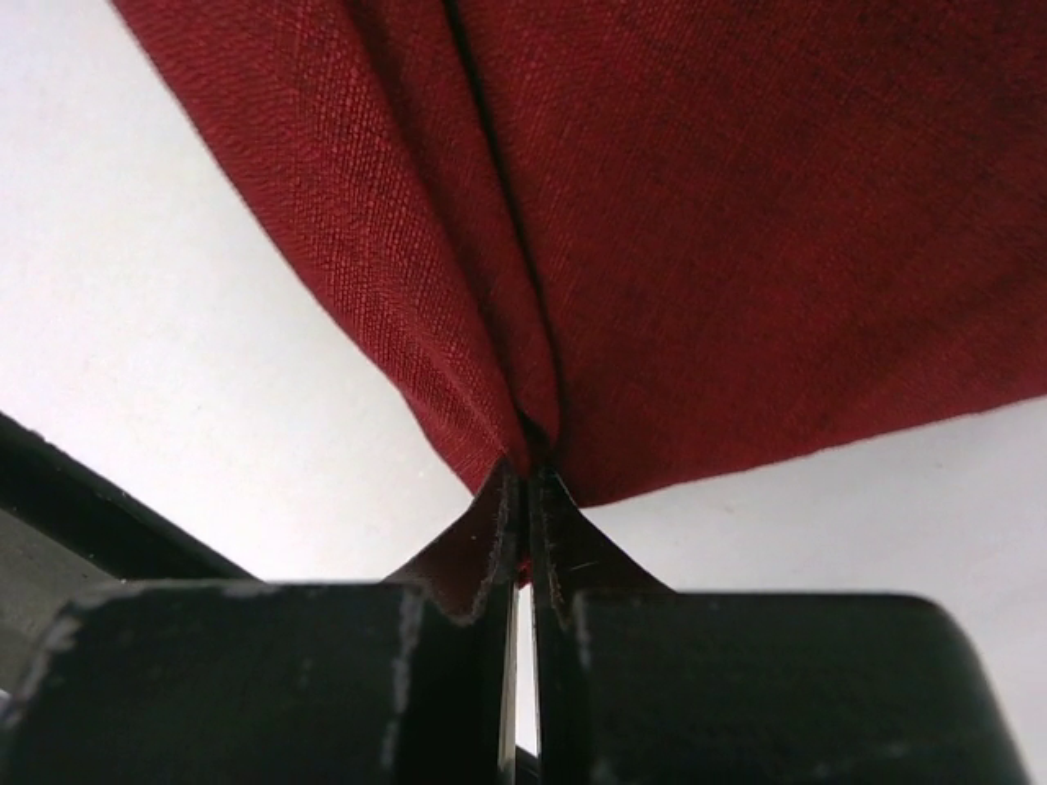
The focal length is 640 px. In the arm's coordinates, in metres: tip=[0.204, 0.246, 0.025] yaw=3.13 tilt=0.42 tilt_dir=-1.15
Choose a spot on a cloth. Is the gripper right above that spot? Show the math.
Cloth: pixel (671, 237)
Going straight down, the gripper lands at: (535, 417)
Offset right in the image ≈ 0.029 m
Offset up in the image ≈ 0.049 m
Image right, in the arm's axes = (cos(yaw), sin(yaw)) = (cos(3.13), sin(3.13)) = (-1.000, 0.012)
Image up, in the arm's axes = (-sin(yaw), cos(yaw)) = (-0.012, -1.000)
Move = offset right × image right + offset up × image up = 0.029 × (-1.000, 0.012) + 0.049 × (-0.012, -1.000) = (-0.030, -0.049) m
Target = tip + move = (0.204, 0.246) + (-0.030, -0.049) = (0.174, 0.197) m
Length of the move = √((-0.030)² + (-0.049)²) = 0.057 m
Lined up (within 0.02 m)? 0.057 ≥ 0.02, so no
